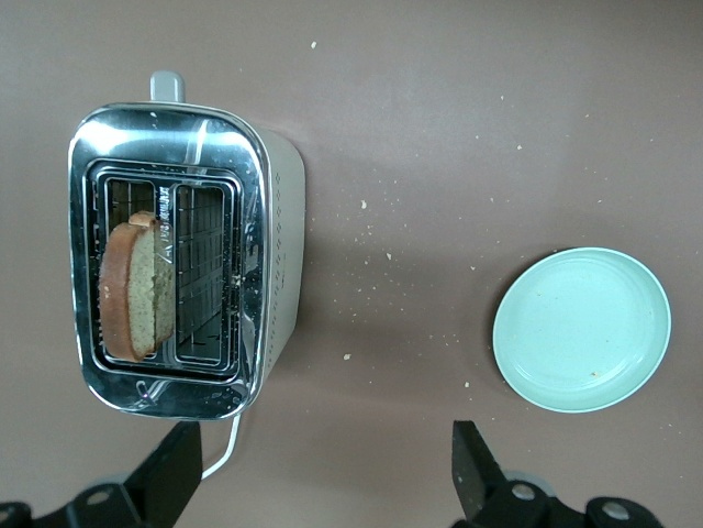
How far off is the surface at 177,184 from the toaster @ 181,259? 5.9 centimeters.
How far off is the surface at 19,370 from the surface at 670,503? 85.8 centimeters.
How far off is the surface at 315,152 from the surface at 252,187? 18.7 centimeters.
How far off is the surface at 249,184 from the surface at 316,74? 21.8 centimeters.
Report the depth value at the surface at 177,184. 30.6 centimeters.
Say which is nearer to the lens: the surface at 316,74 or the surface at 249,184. The surface at 249,184.
